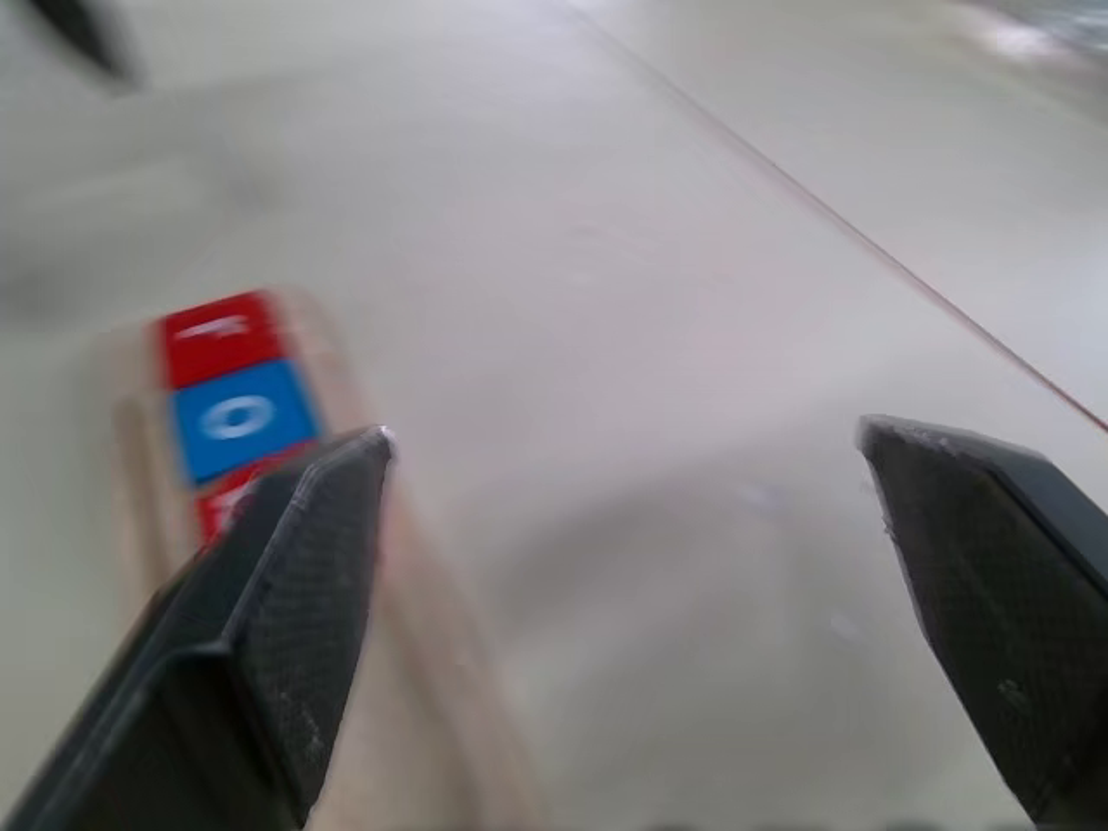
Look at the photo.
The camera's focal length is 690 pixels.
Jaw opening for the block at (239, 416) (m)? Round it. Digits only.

0.03

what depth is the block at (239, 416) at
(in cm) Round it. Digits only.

17

